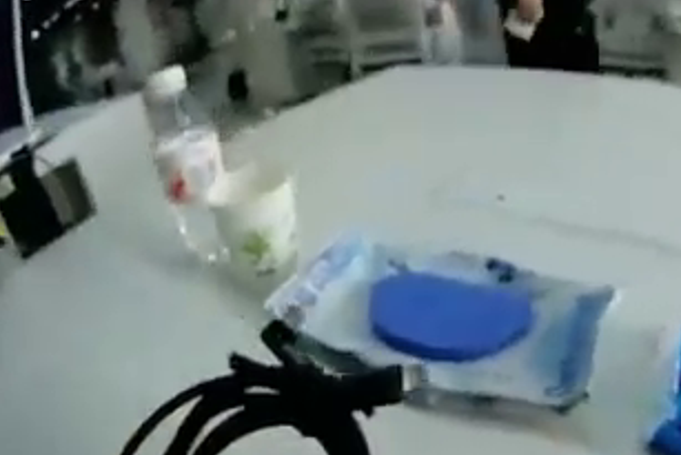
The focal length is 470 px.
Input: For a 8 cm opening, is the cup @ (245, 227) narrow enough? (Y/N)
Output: Y.
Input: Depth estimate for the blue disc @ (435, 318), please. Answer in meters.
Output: Approximately 0.283 m.
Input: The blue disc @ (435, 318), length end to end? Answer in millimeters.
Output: Looks like 100 mm.
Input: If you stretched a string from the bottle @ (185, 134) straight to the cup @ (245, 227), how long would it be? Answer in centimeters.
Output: Around 10.6 cm, point to point.
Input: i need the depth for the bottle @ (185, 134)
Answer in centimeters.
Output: Looks like 35.7 cm.
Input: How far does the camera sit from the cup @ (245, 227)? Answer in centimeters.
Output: The cup @ (245, 227) sits about 33.0 cm away.
